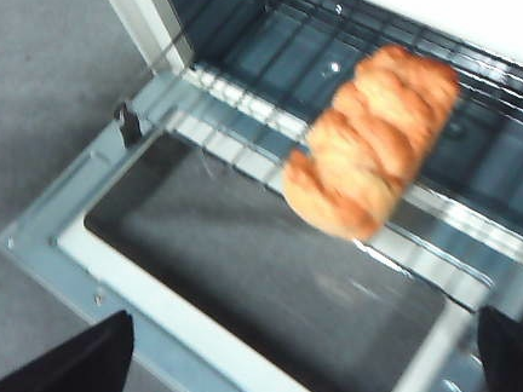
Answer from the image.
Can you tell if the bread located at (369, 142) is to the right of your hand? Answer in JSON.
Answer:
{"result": true}
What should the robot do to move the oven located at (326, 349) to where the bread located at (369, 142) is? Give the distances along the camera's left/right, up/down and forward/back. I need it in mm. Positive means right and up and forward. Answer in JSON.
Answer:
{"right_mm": 18, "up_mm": 122, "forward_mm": -79}
